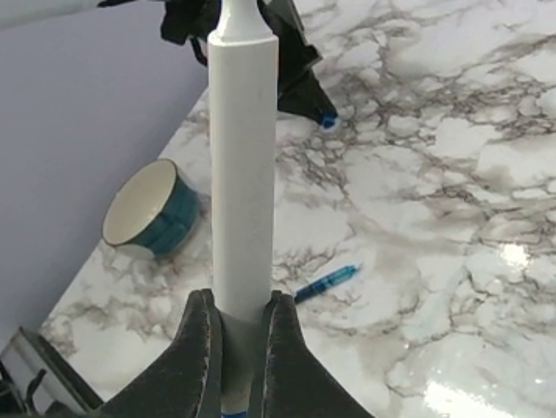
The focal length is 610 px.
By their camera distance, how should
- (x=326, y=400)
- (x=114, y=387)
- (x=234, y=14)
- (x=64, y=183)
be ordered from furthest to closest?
(x=64, y=183) > (x=114, y=387) > (x=234, y=14) > (x=326, y=400)

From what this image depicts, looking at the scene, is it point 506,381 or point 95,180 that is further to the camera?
point 95,180

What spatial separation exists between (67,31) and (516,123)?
0.562m

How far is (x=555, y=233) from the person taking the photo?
0.411 m

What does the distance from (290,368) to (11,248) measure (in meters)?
0.771

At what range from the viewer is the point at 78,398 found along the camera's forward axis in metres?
0.639

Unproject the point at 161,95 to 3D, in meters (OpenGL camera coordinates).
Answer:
(-0.166, 0.159, -0.870)

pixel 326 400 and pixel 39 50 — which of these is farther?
pixel 39 50

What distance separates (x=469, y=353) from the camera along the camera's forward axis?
0.398 m

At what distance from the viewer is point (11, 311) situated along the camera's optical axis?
2.623 feet

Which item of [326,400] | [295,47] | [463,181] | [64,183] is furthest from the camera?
[64,183]

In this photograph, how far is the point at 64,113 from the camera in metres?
0.792

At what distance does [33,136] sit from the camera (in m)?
0.774

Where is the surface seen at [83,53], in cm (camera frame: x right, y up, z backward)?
(-25.2, 20.0, -79.3)

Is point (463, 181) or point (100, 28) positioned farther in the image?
point (100, 28)

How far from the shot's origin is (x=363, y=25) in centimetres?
71.1

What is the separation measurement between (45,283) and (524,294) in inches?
25.02

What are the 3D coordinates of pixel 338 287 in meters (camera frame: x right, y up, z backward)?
(0.050, -0.065, -0.504)

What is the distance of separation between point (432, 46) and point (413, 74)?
37 millimetres

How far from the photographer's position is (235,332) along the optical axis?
115 mm

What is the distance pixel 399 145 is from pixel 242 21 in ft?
1.529

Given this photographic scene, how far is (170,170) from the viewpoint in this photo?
0.665m

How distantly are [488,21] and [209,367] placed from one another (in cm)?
56.3
